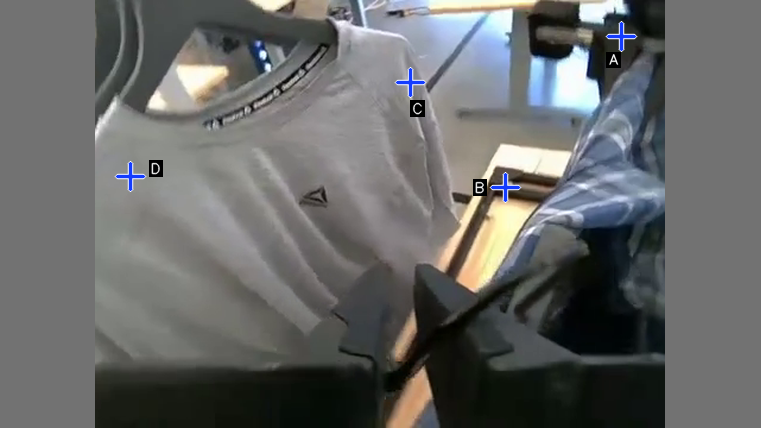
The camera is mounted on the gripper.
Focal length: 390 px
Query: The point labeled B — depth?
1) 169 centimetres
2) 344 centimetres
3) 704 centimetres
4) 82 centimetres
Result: 4)
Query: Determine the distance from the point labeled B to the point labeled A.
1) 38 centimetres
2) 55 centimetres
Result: 2)
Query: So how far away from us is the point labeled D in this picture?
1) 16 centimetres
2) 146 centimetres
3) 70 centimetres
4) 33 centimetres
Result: 4)
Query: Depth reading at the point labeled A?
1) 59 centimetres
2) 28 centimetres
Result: 2)
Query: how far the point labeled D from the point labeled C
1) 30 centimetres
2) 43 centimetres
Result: 1)
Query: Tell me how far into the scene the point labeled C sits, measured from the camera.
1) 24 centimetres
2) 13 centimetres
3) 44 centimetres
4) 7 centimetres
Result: 3)
